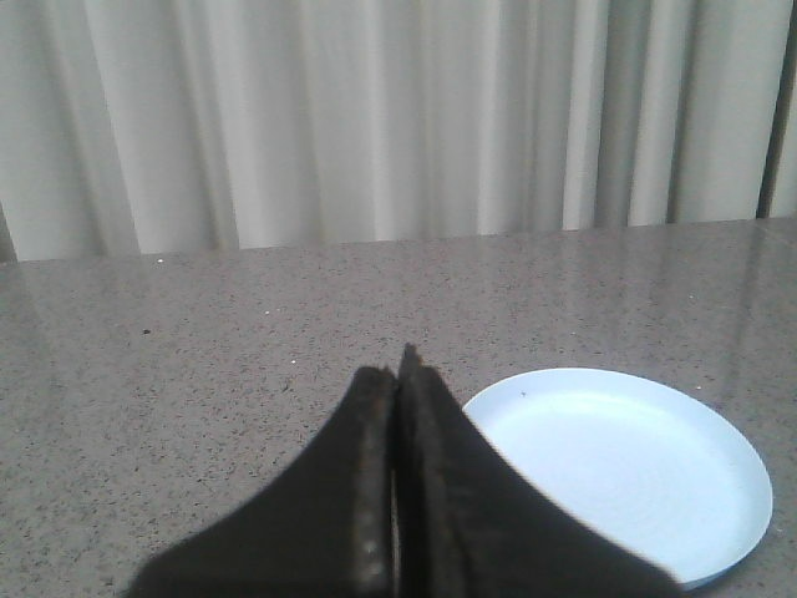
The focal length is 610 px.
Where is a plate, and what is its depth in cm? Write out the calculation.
Position in the image: (635, 457)
Edge pixels: (508, 377), (760, 538)
Span in pixels = sqrt((760 - 508)^2 + (538 - 377)^2) = 299 px
True span ≈ 18.2 cm
Depth = focal length * true span / span in pixels = 610 * 18.2 / 299 = 37.1 cm
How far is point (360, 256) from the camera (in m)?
0.747
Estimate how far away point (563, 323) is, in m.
0.568
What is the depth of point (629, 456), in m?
0.399
